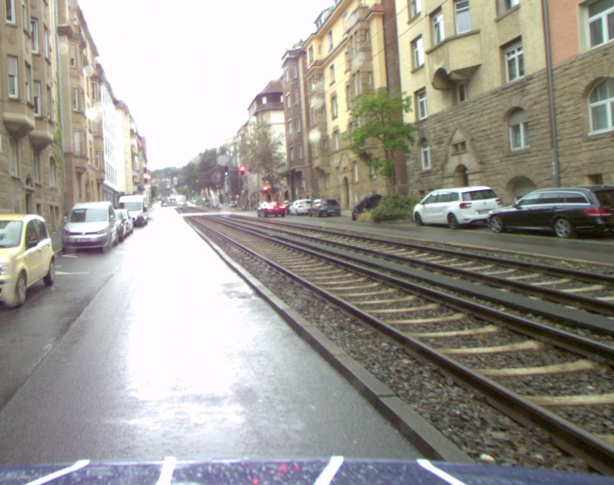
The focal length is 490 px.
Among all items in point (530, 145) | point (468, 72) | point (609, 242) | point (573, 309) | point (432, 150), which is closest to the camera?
point (573, 309)

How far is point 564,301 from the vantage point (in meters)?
8.99

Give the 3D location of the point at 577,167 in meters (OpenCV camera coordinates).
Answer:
(10.08, -3.09, 23.15)

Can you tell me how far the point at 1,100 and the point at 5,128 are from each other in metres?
1.19

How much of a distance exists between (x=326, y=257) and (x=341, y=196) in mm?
35026

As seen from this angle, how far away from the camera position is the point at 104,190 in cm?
4708

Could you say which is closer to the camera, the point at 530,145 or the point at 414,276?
the point at 414,276

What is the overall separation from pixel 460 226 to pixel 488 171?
7.39 m

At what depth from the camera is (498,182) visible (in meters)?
27.8

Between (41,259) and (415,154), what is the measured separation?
97.9 feet

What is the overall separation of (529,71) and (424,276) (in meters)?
17.5

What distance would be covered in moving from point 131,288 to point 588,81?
65.4 ft

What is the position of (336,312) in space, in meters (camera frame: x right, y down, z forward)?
(0.31, 1.00, 7.61)

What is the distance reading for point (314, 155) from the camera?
175 ft

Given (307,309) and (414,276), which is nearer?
(307,309)

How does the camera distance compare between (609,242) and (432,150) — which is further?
(432,150)

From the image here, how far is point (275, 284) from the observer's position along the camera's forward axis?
34.1 feet

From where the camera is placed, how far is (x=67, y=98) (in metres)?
31.7

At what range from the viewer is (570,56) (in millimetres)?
22813

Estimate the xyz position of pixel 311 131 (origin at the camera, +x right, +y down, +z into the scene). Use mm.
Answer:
(-140, -12740, 58036)

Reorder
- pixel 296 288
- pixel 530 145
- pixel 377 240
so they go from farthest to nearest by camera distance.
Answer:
pixel 530 145
pixel 377 240
pixel 296 288

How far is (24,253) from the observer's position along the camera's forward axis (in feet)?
24.7

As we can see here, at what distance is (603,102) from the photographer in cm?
2216
